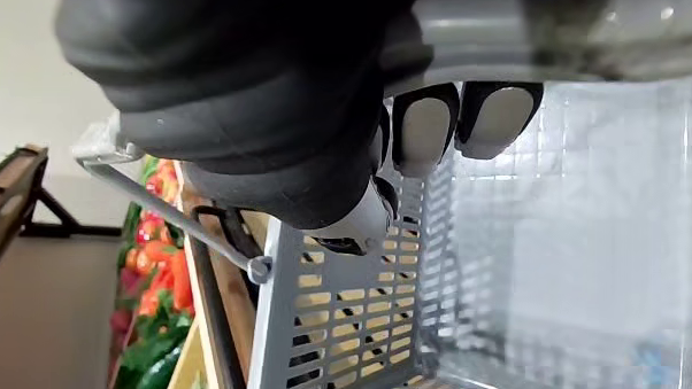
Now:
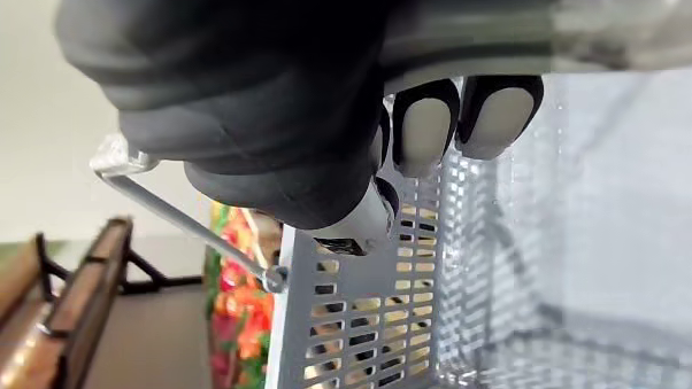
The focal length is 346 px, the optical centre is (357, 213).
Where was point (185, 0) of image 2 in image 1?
on the gripper
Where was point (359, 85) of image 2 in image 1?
on the gripper
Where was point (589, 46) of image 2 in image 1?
on the gripper
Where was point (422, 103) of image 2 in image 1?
on the gripper
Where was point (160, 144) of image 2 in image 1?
on the gripper
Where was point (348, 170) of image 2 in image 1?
on the gripper
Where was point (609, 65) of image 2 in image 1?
on the gripper
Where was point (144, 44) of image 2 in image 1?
on the gripper
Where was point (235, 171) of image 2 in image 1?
on the gripper
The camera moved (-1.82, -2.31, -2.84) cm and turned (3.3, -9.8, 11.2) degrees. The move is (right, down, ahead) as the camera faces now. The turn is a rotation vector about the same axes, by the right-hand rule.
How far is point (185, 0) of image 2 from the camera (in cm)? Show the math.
In image 1: it moves with the camera, so can't triangulate
Depth by eye: about 4.2 cm
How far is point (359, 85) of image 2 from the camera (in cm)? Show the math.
In image 1: it moves with the camera, so can't triangulate
Depth by eye: about 6.3 cm
